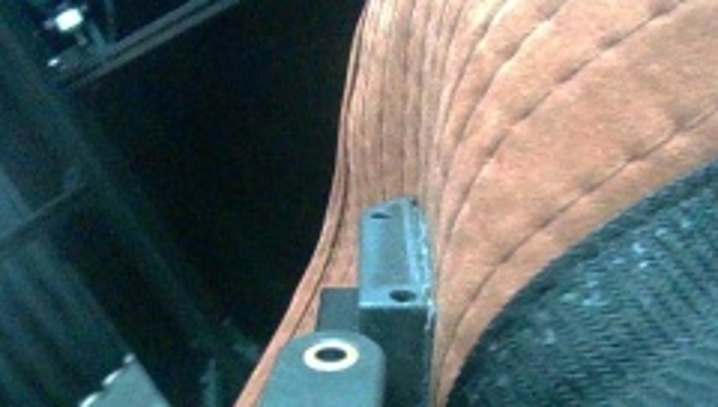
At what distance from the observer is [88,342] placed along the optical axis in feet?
8.043

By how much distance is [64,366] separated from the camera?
7.725ft

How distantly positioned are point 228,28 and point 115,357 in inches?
70.01

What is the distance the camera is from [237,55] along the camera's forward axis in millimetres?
1226

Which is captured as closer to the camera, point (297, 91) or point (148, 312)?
point (297, 91)

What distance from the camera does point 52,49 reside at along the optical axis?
4.134 feet

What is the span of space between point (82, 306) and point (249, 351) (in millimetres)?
1206

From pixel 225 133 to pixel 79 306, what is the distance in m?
1.478

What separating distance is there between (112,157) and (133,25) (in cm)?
26.7

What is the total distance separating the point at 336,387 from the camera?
2.91 inches

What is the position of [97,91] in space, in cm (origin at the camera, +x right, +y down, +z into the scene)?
(-51.7, -22.1, 130.6)

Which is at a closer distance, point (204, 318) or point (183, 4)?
point (183, 4)

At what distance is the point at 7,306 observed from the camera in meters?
2.229

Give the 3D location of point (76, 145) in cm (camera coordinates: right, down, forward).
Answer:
(-55.0, -11.3, 128.3)

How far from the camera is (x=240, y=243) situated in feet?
4.760

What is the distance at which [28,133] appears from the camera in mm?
1331

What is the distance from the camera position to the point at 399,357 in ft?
0.303

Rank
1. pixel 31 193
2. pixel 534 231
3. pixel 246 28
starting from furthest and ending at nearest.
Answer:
pixel 31 193
pixel 246 28
pixel 534 231

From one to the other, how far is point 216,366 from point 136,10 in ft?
2.600

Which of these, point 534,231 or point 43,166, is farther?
point 43,166

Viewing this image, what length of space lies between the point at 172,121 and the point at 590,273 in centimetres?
132.7

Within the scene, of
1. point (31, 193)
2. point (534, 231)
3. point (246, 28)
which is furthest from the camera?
point (31, 193)

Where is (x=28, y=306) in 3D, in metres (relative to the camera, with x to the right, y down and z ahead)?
(-1.165, 0.366, 2.297)
